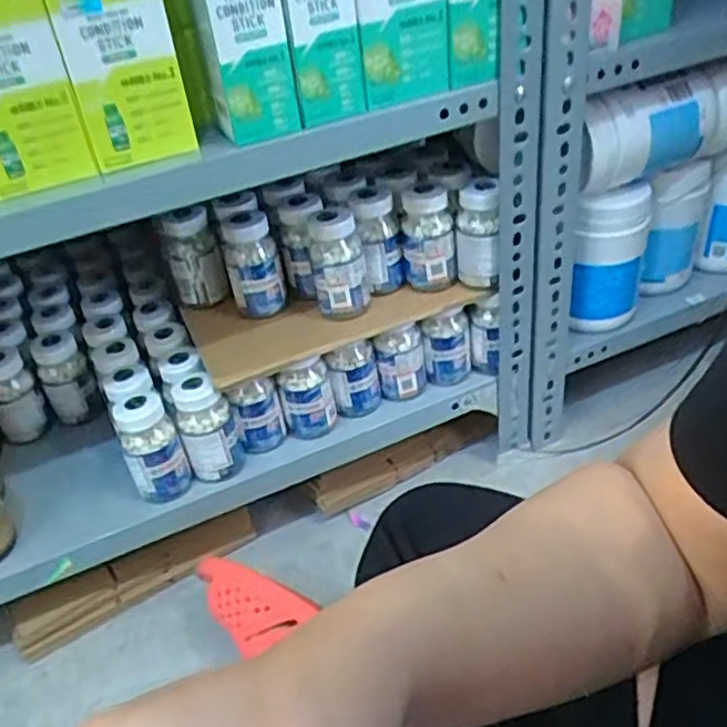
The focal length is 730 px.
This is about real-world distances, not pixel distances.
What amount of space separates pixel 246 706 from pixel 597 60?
592 mm

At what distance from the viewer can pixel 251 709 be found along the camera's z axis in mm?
178

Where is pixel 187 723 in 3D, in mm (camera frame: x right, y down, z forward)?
(-41, 85, 173)

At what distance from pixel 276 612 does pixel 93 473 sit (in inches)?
9.09

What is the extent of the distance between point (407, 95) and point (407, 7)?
0.202 ft

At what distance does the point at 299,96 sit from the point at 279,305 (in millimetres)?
235

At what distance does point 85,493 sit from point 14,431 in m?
0.128

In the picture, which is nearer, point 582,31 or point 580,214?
point 582,31

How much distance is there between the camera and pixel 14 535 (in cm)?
65.0

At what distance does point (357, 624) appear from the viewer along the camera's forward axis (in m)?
0.217

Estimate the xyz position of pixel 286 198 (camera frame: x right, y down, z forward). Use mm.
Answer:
(-74, -158, 704)

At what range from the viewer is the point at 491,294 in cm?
70.8

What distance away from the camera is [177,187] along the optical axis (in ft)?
1.660

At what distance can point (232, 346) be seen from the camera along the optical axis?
0.688 m

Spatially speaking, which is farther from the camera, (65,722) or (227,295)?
(227,295)

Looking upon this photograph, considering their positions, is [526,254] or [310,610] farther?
[526,254]

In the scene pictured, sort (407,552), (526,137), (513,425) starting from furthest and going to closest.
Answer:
(513,425), (526,137), (407,552)

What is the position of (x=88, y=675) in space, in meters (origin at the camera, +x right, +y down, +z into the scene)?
(-0.252, 0.285, 0.670)

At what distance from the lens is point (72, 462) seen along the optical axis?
723 mm

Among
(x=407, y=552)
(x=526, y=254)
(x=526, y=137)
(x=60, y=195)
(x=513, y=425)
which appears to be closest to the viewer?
(x=60, y=195)

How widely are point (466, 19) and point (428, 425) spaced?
0.378 m

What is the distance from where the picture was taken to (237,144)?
0.526 m

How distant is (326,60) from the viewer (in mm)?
520
